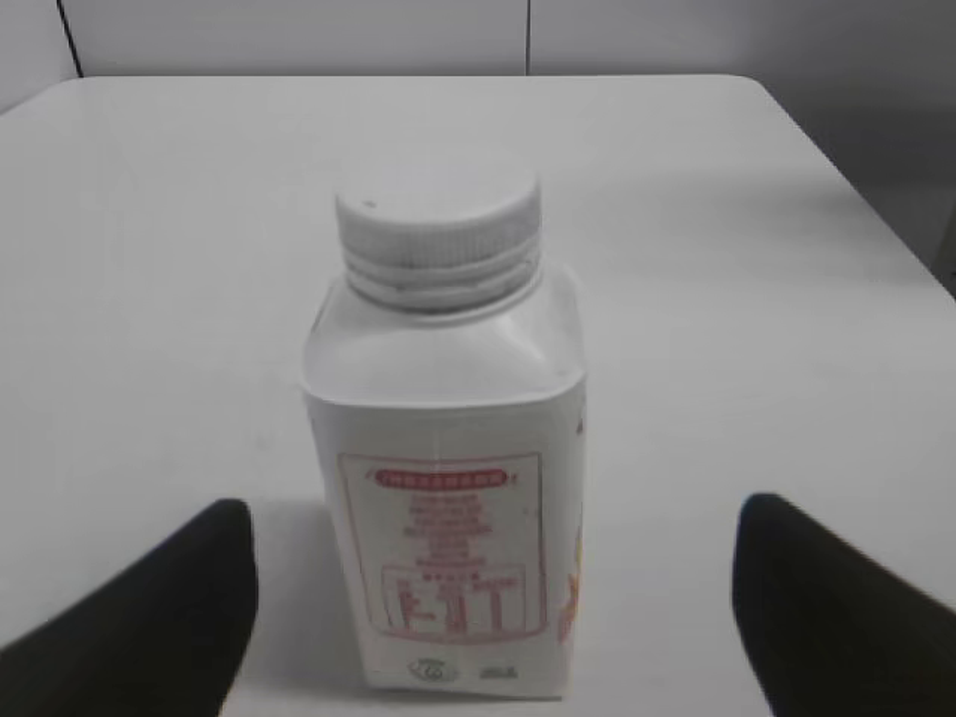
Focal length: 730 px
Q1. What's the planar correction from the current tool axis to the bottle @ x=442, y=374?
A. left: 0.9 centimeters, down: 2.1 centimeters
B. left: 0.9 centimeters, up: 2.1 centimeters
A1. B

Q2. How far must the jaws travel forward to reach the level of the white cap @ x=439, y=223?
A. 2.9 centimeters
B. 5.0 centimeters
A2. A

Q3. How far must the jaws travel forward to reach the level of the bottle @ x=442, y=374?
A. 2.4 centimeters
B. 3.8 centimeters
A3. A

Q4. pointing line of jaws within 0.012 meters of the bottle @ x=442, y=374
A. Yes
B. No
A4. B

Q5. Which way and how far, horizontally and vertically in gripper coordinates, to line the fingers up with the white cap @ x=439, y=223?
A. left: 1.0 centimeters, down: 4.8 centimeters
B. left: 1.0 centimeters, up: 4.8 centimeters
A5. B

